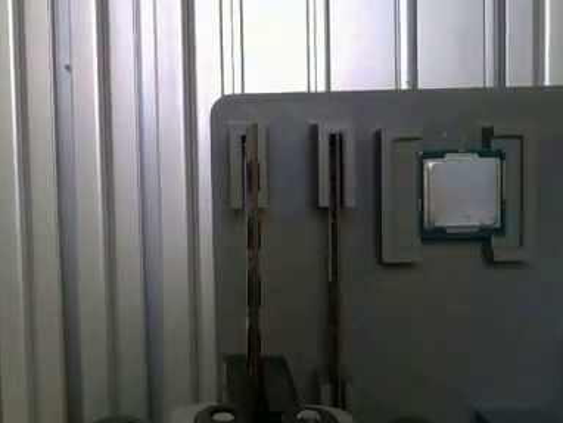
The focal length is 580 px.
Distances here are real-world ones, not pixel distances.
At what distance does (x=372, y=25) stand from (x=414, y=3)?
0.021m

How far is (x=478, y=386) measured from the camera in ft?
0.897

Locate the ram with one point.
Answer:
[252, 276]

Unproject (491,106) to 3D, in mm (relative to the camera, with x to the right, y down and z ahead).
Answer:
(90, -46, 263)

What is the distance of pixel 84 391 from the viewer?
0.879 feet

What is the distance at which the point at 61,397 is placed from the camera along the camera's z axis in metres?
0.266

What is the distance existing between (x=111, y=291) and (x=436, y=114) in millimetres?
167

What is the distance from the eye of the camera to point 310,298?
26.5 cm

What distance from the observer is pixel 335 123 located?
248 mm

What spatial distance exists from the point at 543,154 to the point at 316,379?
14.0 cm

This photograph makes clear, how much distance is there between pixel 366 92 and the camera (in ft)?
0.855

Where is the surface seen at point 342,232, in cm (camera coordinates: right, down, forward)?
(2.6, 0.9, 26.3)

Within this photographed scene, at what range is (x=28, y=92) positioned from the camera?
0.256m

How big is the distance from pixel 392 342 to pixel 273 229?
0.074 meters

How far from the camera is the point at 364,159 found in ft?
0.853
